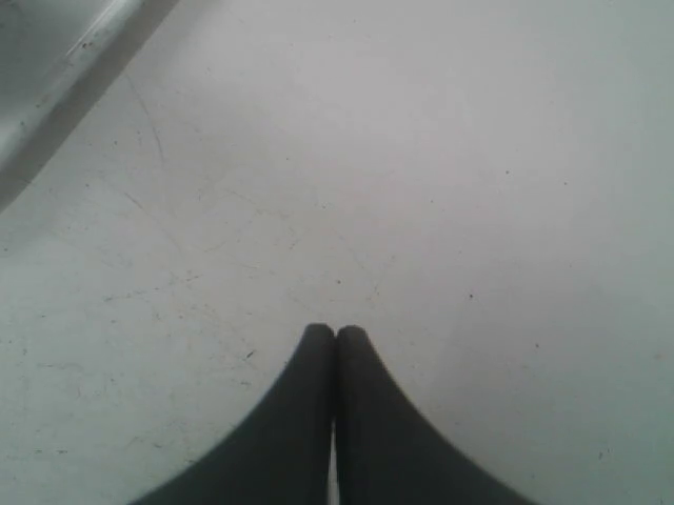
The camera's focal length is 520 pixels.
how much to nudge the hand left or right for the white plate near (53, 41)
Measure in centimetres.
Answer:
Left 12.5 centimetres
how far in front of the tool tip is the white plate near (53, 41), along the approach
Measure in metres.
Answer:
0.152 metres
